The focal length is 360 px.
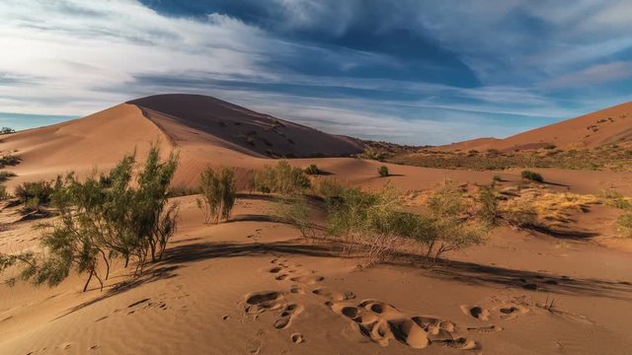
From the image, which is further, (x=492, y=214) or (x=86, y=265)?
(x=492, y=214)

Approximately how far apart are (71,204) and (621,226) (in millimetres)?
14625

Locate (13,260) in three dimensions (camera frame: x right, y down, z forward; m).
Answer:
(-5.10, 1.41, 6.10)

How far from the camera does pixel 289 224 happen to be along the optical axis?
35.3 ft

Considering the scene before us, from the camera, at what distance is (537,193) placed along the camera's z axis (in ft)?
59.0

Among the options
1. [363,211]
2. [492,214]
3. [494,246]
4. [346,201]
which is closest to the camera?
[363,211]

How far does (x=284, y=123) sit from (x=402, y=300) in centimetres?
7102

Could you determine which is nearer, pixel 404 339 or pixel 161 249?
pixel 404 339

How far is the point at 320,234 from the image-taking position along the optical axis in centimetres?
950

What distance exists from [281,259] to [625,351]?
16.1 ft

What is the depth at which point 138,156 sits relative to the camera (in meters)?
27.9

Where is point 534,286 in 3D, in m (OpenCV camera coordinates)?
(3.57, 1.78, 5.92)

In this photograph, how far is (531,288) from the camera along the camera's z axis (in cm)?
580

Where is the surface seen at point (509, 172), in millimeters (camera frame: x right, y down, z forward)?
(14361, -404, 26938)

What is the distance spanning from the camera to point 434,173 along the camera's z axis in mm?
23812

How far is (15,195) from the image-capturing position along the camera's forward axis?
16734 millimetres

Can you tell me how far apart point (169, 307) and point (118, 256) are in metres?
3.44

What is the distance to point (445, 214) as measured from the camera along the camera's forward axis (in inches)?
356

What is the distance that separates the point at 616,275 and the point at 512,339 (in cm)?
497

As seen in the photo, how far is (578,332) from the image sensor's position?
13.8 feet

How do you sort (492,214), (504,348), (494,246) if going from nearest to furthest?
(504,348) < (494,246) < (492,214)

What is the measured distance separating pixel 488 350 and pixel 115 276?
21.1 feet

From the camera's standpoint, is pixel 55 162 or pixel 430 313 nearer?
pixel 430 313
